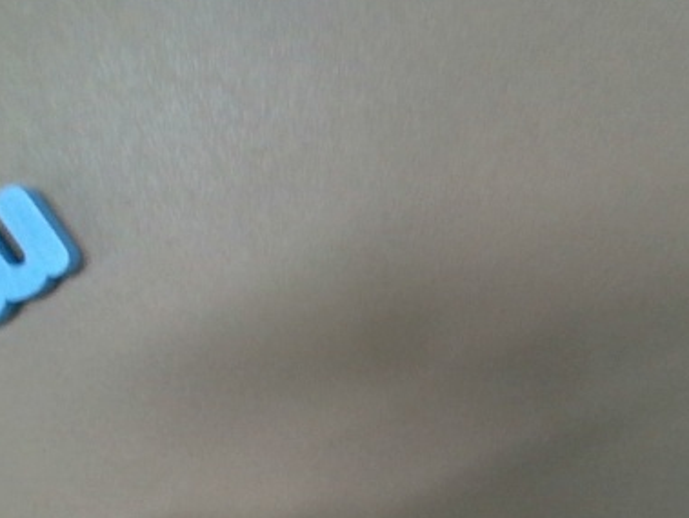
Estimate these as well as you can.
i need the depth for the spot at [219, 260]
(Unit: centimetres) Roughly 17.9 cm
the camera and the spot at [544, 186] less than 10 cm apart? No
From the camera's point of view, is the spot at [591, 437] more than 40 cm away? No
